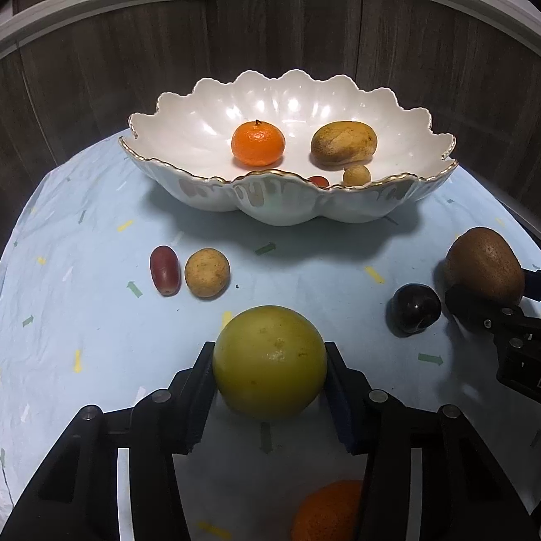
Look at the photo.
- If this scene were split into depth-ordered layers for compositing, would the layer for the round green-yellow fruit seen at (268, 357) sit above the layer for the orange fruit seen at (256, 143)?
- yes
- After a vertical flip of this frame, where would the white bowl seen at (180, 145) appear: right or left?
- left
- If this photo were printed on thin paper and viewed from the back against a light, which side would the white bowl seen at (180, 145) be on, left or right?
- right
- Consider two claims. First: the orange fruit seen at (256, 143) is farther from the lens than the round green-yellow fruit seen at (268, 357). Second: the round green-yellow fruit seen at (268, 357) is farther from the lens than the orange fruit seen at (256, 143). Which one is wrong, the second claim or the first claim?
- the second claim
